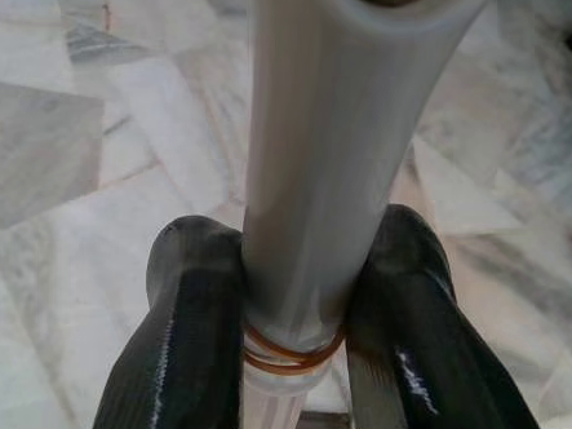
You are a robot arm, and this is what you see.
### Which one is less deep in the scene, point (532,150) or point (371,257)?
Point (371,257)

### Which of the two, point (537,177) or point (100,74), is further from the camera?
Point (537,177)

### At what distance from the camera does point (51,22) appear?
~103.1 cm

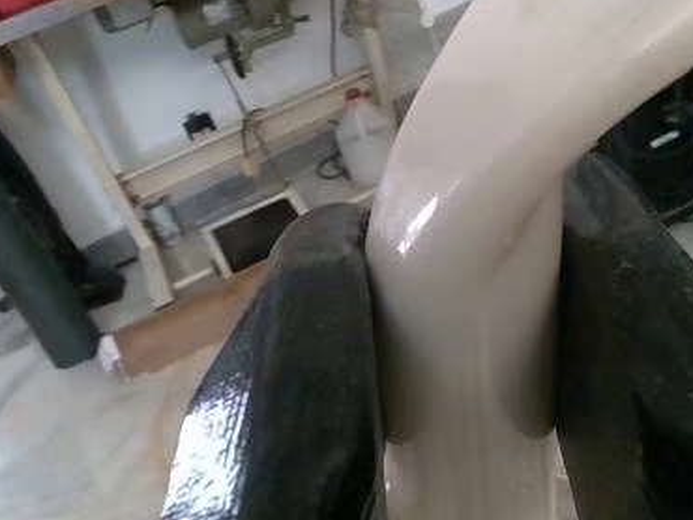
### At what distance from the camera does point (489,476) appear?
~8.9 cm

